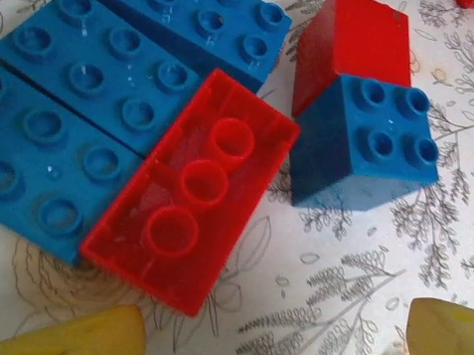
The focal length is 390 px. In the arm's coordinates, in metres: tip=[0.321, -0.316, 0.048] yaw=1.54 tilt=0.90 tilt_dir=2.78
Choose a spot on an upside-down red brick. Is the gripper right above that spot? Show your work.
Upside-down red brick: pixel (188, 190)
Where the gripper would land: (240, 324)
Error right in the image ≈ -0.022 m
Error up in the image ≈ 0.034 m
Image right, in the arm's axes = (cos(yaw), sin(yaw)) = (cos(1.54), sin(1.54)) = (0.031, 1.000)
Image up, in the arm's axes = (-sin(yaw), cos(yaw)) = (-1.000, 0.031)
Move = error right × image right + error up × image up = -0.022 × (0.031, 1.000) + 0.034 × (-1.000, 0.031) = (-0.035, -0.021) m
New position = tip + move = (0.321, -0.316) + (-0.035, -0.021) = (0.286, -0.337) m
Length of the move = √((-0.035)² + (-0.021)²) = 0.041 m
Lined up (within 0.02 m)? 0.041 ≥ 0.02, so no
